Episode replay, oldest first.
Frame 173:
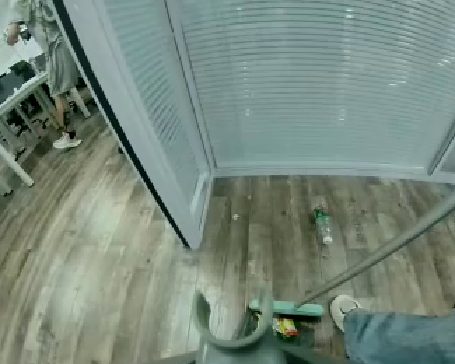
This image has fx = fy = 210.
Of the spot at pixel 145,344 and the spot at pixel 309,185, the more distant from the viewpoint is the spot at pixel 309,185.
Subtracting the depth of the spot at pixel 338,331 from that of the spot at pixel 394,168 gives 479 mm.
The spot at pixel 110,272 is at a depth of 845 mm.
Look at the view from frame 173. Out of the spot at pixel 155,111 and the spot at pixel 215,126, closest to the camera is the spot at pixel 155,111.
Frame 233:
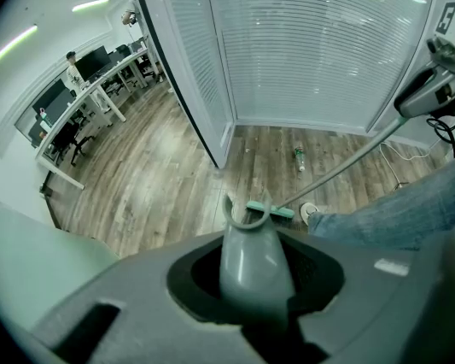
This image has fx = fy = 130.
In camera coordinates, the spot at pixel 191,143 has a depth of 1097 mm.
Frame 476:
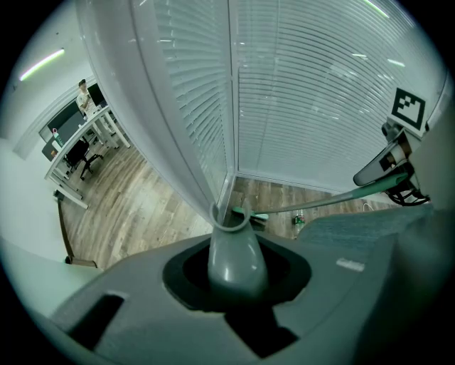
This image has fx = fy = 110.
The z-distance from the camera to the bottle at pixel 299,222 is 619 mm.
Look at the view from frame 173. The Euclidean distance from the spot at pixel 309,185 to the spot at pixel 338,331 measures 696 mm.
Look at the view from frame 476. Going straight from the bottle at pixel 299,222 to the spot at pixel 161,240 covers 972 mm.
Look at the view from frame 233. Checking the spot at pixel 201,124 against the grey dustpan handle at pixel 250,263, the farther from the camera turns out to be the spot at pixel 201,124.
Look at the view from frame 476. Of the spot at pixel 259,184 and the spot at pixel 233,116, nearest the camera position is the spot at pixel 233,116.
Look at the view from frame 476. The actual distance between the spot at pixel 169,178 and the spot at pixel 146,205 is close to 920 mm.
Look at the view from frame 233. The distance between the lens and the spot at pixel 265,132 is 974 mm.
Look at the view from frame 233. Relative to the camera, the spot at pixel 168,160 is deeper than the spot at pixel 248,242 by 995 mm.
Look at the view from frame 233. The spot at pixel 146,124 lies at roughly 1457 mm from the camera.
